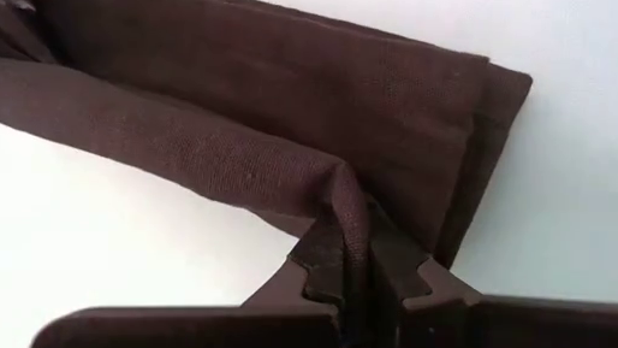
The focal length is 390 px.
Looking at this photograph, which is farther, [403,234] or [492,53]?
[492,53]

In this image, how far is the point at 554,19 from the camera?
11.3 centimetres

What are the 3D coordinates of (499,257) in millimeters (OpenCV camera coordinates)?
(59, 26, 122)

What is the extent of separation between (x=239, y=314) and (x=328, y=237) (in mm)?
52

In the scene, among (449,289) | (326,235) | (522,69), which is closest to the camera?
(449,289)

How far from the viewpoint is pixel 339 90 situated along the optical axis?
13.6 cm

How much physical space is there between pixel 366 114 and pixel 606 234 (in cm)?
7.7

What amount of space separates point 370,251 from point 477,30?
0.286ft

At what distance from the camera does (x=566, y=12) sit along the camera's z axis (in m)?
0.11

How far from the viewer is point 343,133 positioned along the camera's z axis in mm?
137

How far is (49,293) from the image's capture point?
10.13 inches

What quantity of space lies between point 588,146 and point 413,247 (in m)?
0.07

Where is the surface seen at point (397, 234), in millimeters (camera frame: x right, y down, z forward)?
(20, 14, 89)

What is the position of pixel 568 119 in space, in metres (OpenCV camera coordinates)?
(0.075, -0.016, 0.112)

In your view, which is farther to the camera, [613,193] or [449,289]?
[613,193]

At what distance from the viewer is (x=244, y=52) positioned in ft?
0.49

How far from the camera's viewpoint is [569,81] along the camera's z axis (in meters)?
0.11

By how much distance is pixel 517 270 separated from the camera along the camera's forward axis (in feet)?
0.39

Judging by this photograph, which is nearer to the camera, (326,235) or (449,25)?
(326,235)

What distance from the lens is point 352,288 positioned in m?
0.08

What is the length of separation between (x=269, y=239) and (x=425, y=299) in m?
0.11

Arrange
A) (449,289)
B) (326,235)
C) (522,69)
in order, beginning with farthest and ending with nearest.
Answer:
1. (522,69)
2. (326,235)
3. (449,289)
